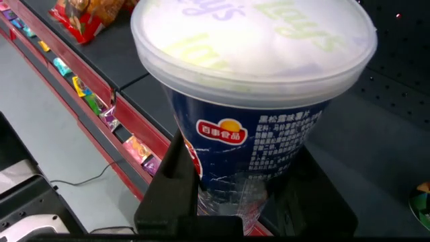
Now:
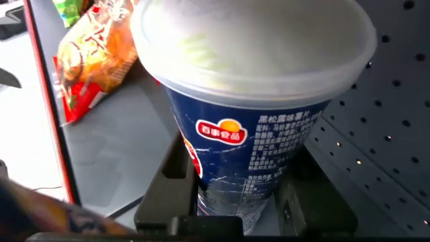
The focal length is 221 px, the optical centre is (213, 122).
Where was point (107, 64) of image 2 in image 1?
[105, 1]
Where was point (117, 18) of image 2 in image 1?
out of view
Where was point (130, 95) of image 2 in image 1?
[121, 28]
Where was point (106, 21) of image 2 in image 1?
out of view
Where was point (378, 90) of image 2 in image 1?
out of view
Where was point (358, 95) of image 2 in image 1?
out of view
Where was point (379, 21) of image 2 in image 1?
out of view
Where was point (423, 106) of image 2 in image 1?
out of view
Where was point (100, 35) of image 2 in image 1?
out of view
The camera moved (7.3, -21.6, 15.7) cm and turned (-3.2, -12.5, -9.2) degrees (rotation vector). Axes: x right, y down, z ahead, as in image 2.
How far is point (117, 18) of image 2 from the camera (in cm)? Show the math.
In image 1: out of view, so can't triangulate
Estimated depth ≈ 26.5 cm
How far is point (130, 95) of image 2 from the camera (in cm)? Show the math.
In image 1: (121, 28)
Lens distortion: small
Without the rotation = (121, 28) rotated by (3.2, 12.5, 9.2) degrees = (188, 9)
Parallax in y = 9 − 95 = -86 px
Pixels from centre = 9 − 122 = -113 px
Depth = (focal length × move down − pixels from centre × move ahead) ÷ parallax = (221 × (-21.6) − (-113) × 15.7) ÷ (-86) = (-4773.6 − (-1774.1)) ÷ (-86) = -2999.5 ÷ (-86) = 34.9 cm
